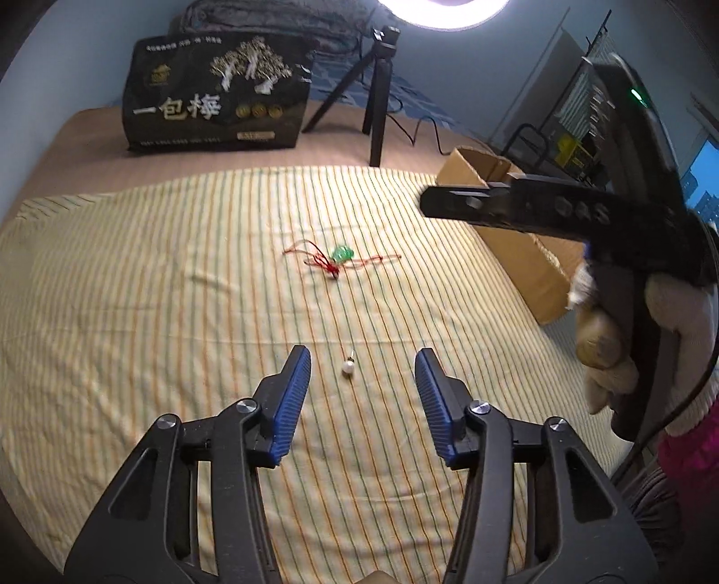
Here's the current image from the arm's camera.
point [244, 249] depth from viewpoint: 21.0 cm
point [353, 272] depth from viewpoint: 23.0 cm
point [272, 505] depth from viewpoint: 11.5 cm
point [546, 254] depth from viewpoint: 24.2 cm
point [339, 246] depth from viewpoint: 24.2 cm
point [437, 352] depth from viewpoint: 21.0 cm
